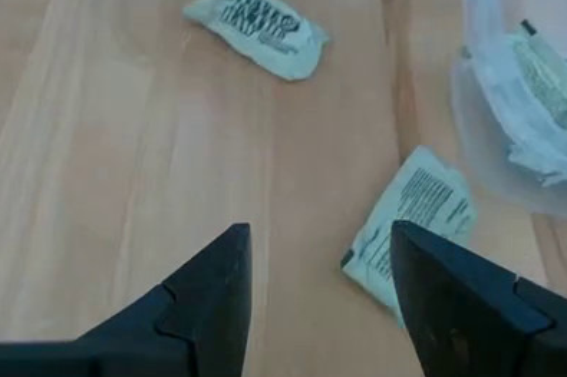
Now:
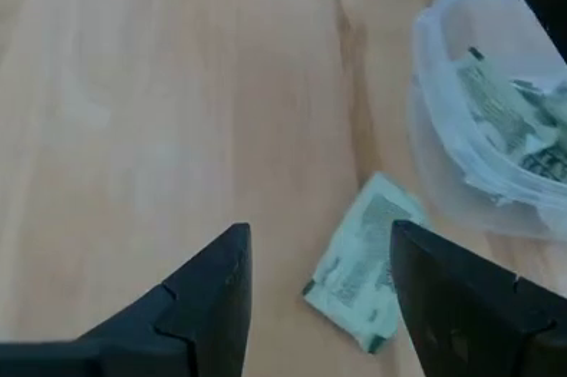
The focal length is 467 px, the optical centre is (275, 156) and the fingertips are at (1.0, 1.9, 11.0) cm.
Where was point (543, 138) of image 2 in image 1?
out of view
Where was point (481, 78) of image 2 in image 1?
[533, 53]
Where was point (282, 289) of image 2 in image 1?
[320, 259]
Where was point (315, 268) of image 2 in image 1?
[353, 239]
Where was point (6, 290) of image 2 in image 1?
[41, 264]
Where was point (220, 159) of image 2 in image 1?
[260, 131]
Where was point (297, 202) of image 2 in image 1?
[337, 174]
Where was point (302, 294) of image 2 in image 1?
[340, 265]
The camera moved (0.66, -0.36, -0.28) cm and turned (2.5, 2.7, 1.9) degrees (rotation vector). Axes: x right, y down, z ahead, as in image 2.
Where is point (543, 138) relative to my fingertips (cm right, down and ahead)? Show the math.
Match in image 1: out of view, so can't triangulate
Depth ~ 17.9 cm
Right of the camera = (x - centre x) * depth / focal length = (543 - 275) * 17.9 / 467 = 10.3 cm
Down from the camera = (y - centre y) * depth / focal length = (138 - 156) * 17.9 / 467 = -0.7 cm
From the fingertips = (right, down, depth) - fingertips = (10.3, -0.7, 17.9) - (1.0, 1.9, 11.0) = (9.3, -2.6, 6.9) cm
Between the fingers? no
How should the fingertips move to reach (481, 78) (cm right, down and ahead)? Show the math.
Match in image 1: (533, 53)
Lens distortion: small
Without the rotation = (533, 53) rotated by (-2.5, -2.7, -1.9) degrees = (500, 69)
Shift in x = 500 - 481 = 19 px
Pixels from centre = 500 - 275 = 225 px
Depth = (focal length * move right - pixels from centre * move ahead) / shift = (467 * 0.66 - 225 * (-0.28)) / 19 = (308.22 - (-63)) / 19 = 371.22 / 19 = 19.5 cm
Right of the camera = (x - centre x) * depth / focal length = (481 - 275) * 19.5 / 467 = 8.6 cm
Down from the camera = (y - centre y) * depth / focal length = (78 - 156) * 19.5 / 467 = -3.3 cm
From the fingertips = (right, down, depth) - fingertips = (8.6, -3.3, 19.5) - (1.0, 1.9, 11.0) = (7.6, -5.2, 8.5) cm
Between the fingers? no
